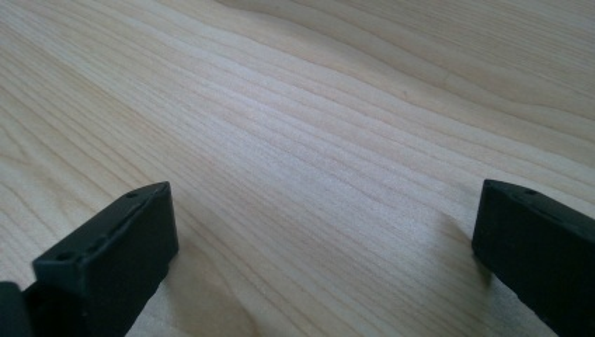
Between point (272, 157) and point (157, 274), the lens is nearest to point (157, 274).
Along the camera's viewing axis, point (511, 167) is 0.109 metres out.
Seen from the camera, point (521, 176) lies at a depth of 0.108 metres.
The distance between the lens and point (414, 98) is 0.123 metres.
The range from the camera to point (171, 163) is 0.109 metres.
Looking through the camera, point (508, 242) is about 0.074 metres away.
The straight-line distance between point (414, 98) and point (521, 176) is 0.047 metres.
